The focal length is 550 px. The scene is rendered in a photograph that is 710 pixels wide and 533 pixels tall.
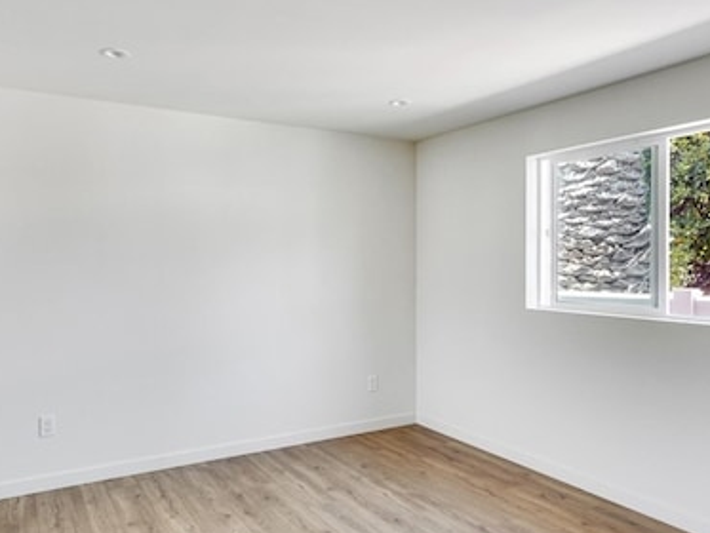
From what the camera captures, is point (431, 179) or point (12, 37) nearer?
point (12, 37)

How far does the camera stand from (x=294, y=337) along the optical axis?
402cm

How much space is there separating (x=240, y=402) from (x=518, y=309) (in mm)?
1976

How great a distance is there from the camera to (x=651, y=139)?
3.17 meters

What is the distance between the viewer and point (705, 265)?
299 cm

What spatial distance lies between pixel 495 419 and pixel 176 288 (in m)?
2.37

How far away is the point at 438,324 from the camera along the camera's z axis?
4434 millimetres

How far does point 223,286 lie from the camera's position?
3680 millimetres

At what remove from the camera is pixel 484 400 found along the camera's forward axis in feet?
13.3

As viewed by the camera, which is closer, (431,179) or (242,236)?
(242,236)

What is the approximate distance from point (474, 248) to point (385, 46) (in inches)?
75.0

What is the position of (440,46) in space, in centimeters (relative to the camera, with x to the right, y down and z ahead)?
(38, -102, 260)

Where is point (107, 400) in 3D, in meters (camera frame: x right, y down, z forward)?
(-1.52, 0.82, 3.23)

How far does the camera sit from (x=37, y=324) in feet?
9.78

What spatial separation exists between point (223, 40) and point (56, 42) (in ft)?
2.47

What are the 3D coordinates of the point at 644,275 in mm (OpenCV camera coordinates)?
(1574, 45, 3263)

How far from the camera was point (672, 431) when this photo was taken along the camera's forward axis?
299cm

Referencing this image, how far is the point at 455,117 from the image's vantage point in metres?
3.86

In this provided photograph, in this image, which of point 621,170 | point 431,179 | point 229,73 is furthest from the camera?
point 431,179

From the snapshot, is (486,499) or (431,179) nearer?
(486,499)

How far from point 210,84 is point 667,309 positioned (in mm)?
2734

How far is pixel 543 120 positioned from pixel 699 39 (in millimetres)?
1064

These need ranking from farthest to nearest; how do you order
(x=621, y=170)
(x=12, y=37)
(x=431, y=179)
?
(x=431, y=179) > (x=621, y=170) > (x=12, y=37)
